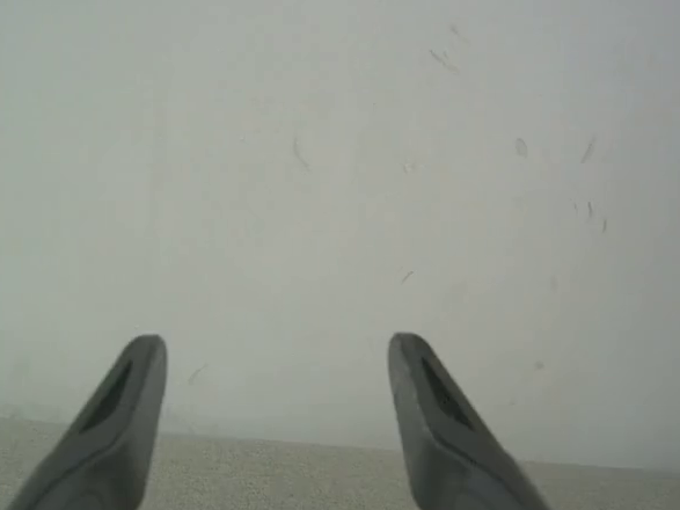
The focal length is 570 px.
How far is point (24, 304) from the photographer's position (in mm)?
543

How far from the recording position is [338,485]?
411 mm

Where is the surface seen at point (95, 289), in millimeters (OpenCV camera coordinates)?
(-239, 34, 545)

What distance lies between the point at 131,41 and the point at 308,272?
26.2 cm

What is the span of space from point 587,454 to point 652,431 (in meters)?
0.074

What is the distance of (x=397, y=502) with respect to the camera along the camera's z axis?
0.396 metres

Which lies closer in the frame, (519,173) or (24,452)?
(24,452)

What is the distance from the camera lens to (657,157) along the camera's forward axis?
1.806 feet

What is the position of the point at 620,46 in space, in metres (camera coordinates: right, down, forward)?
(0.246, -0.183, 0.521)

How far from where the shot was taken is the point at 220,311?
1.840 ft

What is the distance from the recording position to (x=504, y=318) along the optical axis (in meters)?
0.585

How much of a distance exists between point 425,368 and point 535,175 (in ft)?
1.604

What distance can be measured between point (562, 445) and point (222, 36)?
54.2cm

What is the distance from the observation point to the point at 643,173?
1.818ft

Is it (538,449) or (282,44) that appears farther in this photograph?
(538,449)

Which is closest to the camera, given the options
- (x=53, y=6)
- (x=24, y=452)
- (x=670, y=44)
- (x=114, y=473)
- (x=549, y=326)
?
(x=114, y=473)

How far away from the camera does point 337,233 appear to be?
1.798 feet

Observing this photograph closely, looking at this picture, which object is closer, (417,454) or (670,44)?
(417,454)

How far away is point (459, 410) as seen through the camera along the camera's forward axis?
87 mm

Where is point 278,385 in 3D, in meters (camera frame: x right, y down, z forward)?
(-0.064, 0.136, 0.587)

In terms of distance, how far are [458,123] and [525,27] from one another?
0.097 meters

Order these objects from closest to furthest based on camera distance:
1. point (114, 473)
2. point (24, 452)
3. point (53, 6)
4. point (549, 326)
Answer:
point (114, 473)
point (24, 452)
point (53, 6)
point (549, 326)

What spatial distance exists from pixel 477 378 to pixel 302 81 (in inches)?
13.54
